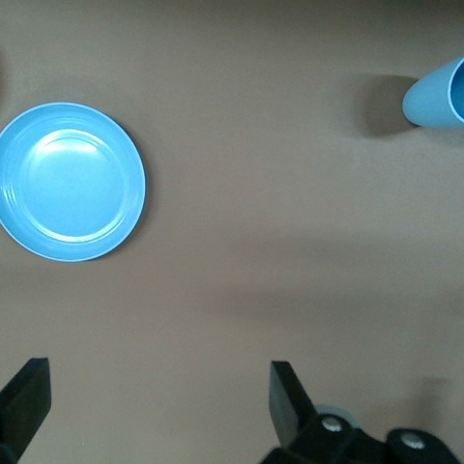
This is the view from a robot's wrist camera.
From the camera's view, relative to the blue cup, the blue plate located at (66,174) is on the left.
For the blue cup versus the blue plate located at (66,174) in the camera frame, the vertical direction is up.
